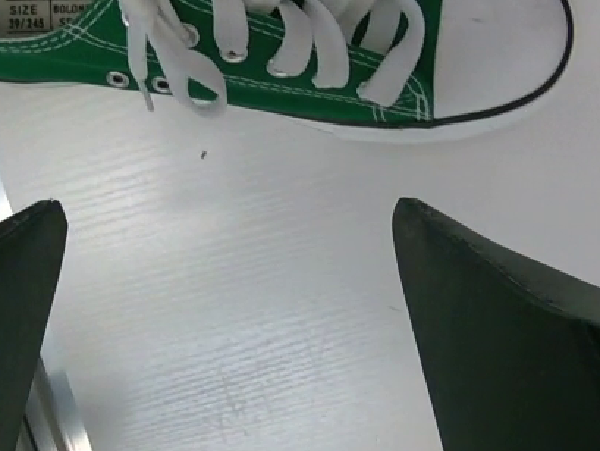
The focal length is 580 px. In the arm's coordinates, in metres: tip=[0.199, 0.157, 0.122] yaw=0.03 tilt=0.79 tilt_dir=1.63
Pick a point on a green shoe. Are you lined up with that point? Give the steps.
Green shoe: pixel (354, 19)
Going straight down, the gripper lands at: (237, 165)
Offset right in the picture: about 0.043 m
Offset up in the picture: about 0.057 m
Picture right, in the arm's axes = (cos(yaw), sin(yaw)) = (cos(0.03), sin(0.03)) = (1.000, 0.030)
Picture up, in the arm's axes = (-sin(yaw), cos(yaw)) = (-0.030, 1.000)
Move = offset right * picture right + offset up * picture up = 0.043 * (1.000, 0.030) + 0.057 * (-0.030, 1.000) = (0.041, 0.058) m
Target = tip + move = (0.199, 0.157) + (0.041, 0.058) = (0.240, 0.215) m
Distance to move = sqrt(0.041^2 + 0.058^2) = 0.071 m
Lined up (within 0.02 m)? 0.071 >= 0.02, so no
